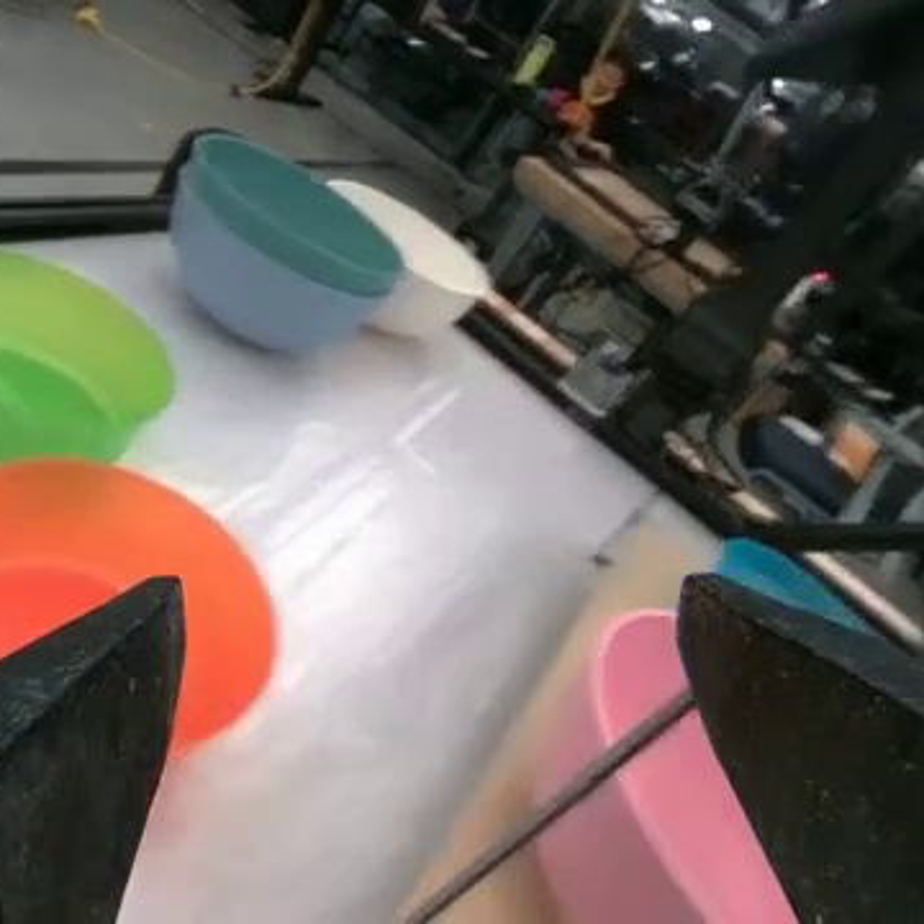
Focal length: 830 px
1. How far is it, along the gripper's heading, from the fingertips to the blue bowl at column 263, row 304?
The blue bowl at column 263, row 304: 38.3 cm.
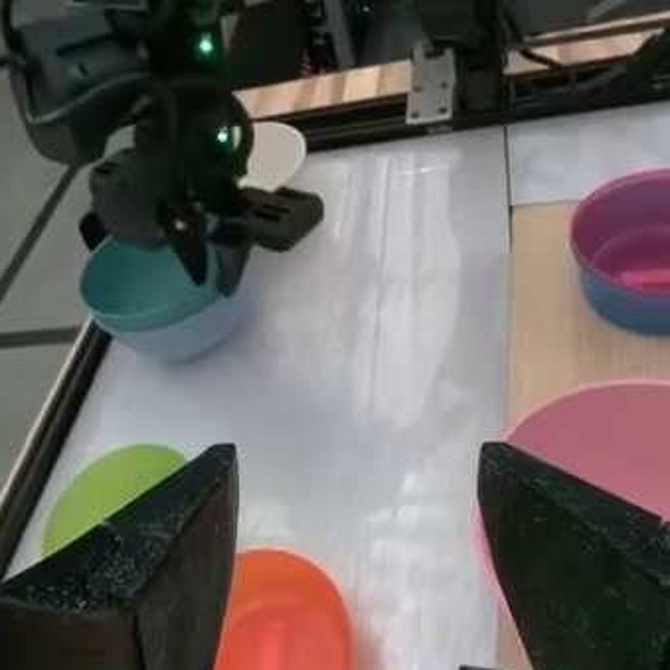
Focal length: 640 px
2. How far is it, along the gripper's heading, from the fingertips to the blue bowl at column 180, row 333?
The blue bowl at column 180, row 333: 39.4 cm.
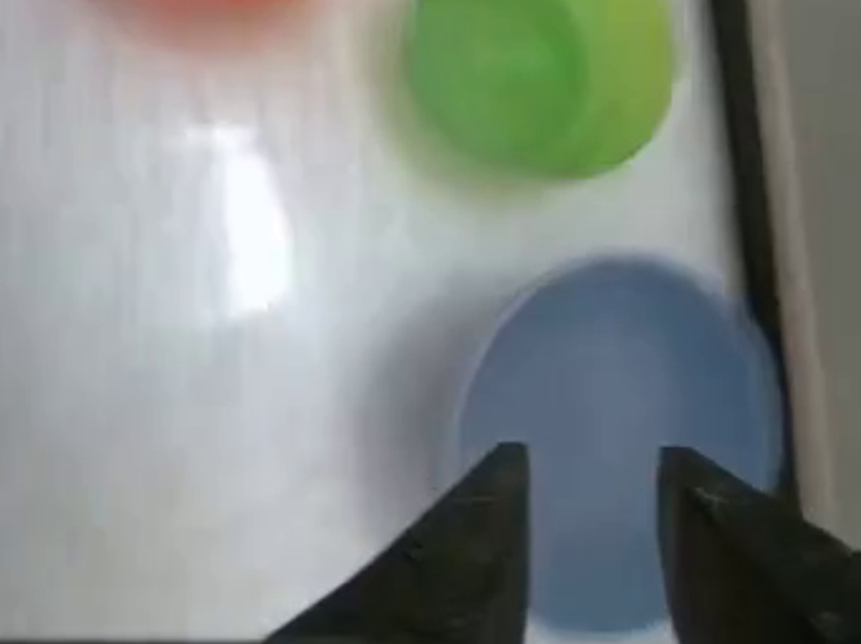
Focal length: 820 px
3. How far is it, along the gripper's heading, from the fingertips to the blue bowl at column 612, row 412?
The blue bowl at column 612, row 412: 27.3 cm.
